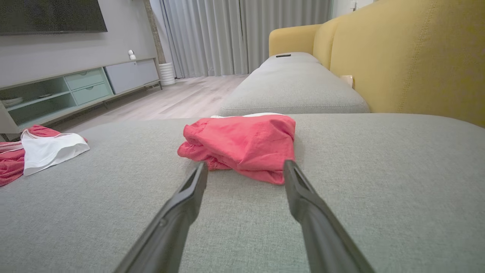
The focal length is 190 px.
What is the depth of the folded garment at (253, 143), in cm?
25.4
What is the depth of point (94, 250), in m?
0.201
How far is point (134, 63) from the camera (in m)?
2.494
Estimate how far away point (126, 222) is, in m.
0.223
